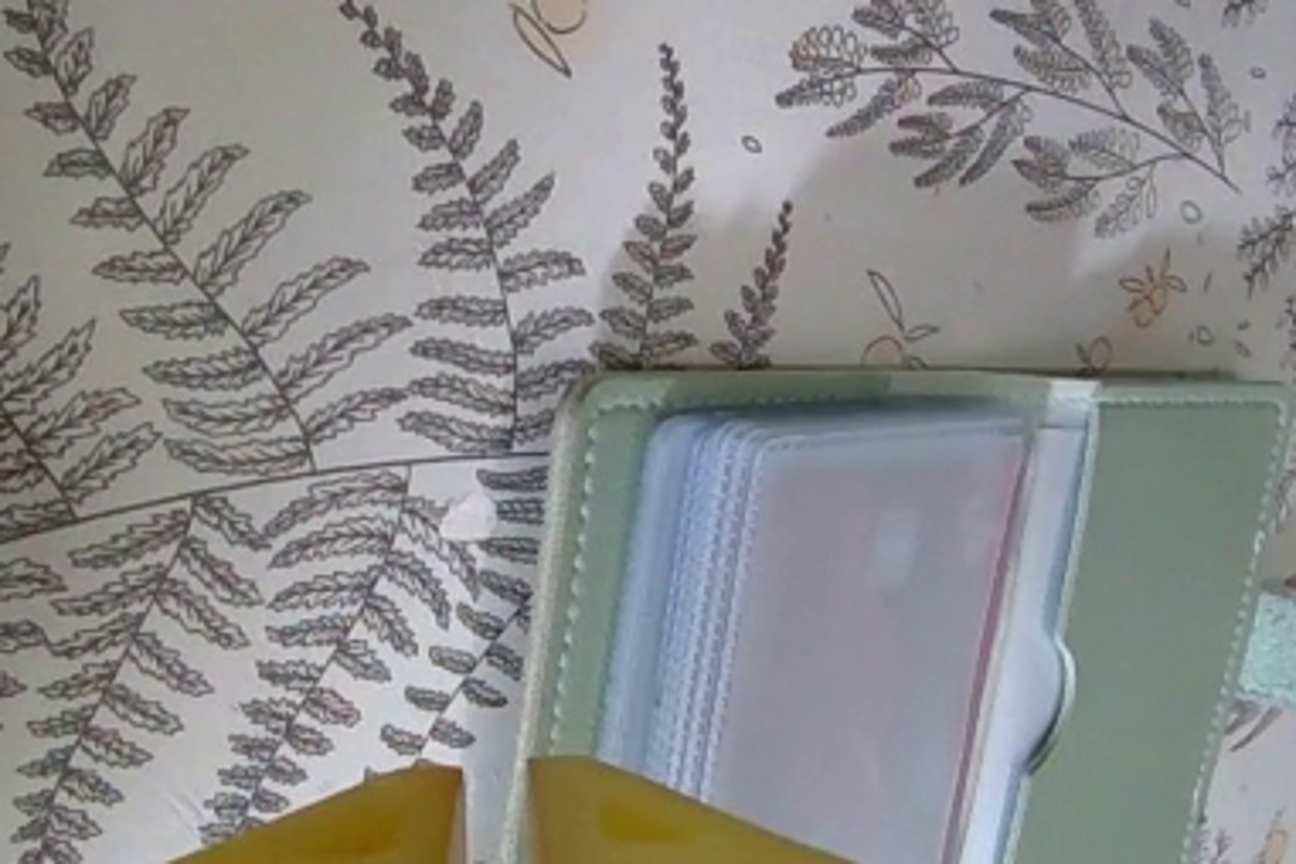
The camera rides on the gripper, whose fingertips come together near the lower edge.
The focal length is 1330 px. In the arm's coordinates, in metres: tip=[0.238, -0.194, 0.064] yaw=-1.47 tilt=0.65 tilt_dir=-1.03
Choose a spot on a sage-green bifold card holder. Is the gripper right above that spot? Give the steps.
Sage-green bifold card holder: pixel (943, 627)
Going straight down, the gripper lands at: (215, 607)
Error right in the picture ≈ 0.098 m
Error up in the picture ≈ -0.022 m
Picture right, in the arm's axes = (cos(yaw), sin(yaw)) = (cos(-1.47), sin(-1.47)) = (0.101, -0.995)
Picture up, in the arm's axes = (-sin(yaw), cos(yaw)) = (0.995, 0.101)
Move = error right × picture right + error up × picture up = 0.098 × (0.101, -0.995) + (-0.022) × (0.995, 0.101) = (-0.012, -0.100) m
New position = tip + move = (0.238, -0.194) + (-0.012, -0.100) = (0.226, -0.294) m
Length of the move = √((-0.012)² + (-0.100)²) = 0.101 m
Lined up (within 0.02 m)? 0.101 ≥ 0.02, so no
